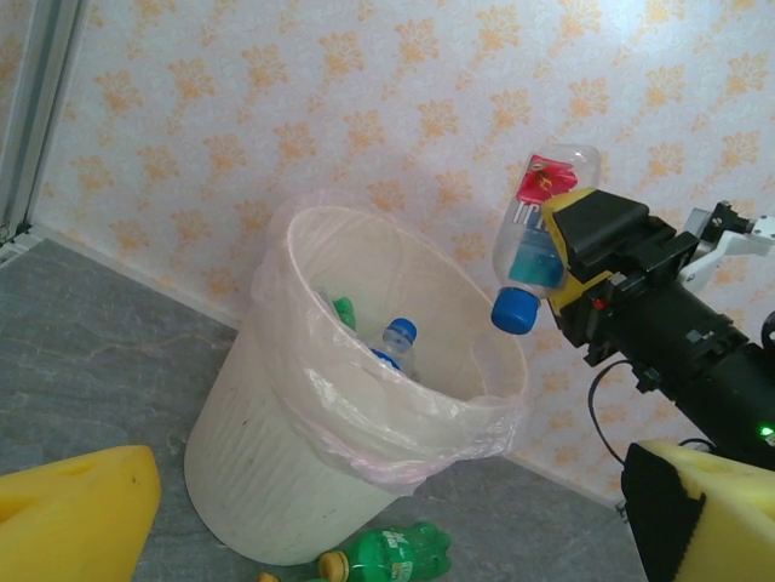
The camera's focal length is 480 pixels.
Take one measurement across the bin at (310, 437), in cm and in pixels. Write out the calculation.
True span: about 36.4 cm
Edge pixels: (308, 560), (428, 244)
Span in pixels = sqrt((428 - 308)^2 + (560 - 244)^2) = 338 px
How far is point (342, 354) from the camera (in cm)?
32.8
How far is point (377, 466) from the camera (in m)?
0.373
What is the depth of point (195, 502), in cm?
48.3
